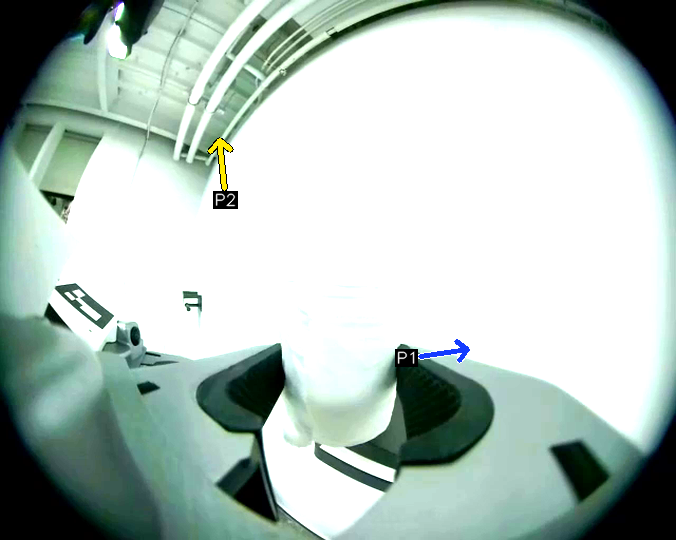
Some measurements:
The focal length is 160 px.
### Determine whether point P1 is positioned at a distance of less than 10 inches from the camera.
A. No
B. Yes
B. Yes

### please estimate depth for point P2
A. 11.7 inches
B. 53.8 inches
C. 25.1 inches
B. 53.8 inches

